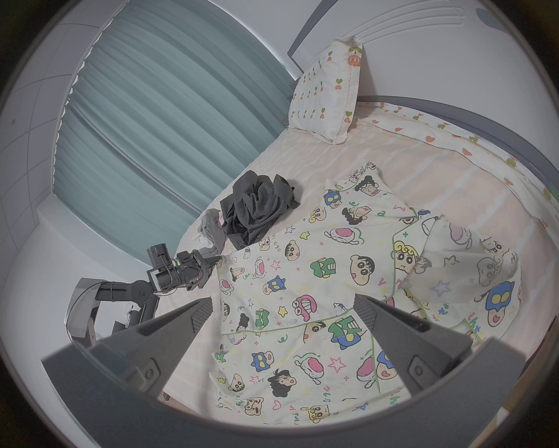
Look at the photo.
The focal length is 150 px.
In this picture, how far from the camera is the point at <325, 322>? A rough figure will do. Answer: 21 cm
In this picture, how far from the camera is the point at <253, 272>? A rough figure will do. Answer: 38 cm
In this picture, how far from the camera is the point at <265, 273>? A rough figure will do. Answer: 35 cm
In this picture, how far from the camera is the point at <251, 156>? A rough figure will do. Answer: 139 cm
In this picture, how far from the camera is the point at <163, 199>? A rough figure will do. Answer: 145 cm
In this picture, how far from the camera is the point at <347, 125>? A rough figure will do. Answer: 45 cm
Depth to the point at <335, 97>, please. A rough figure will do. Answer: 42 cm
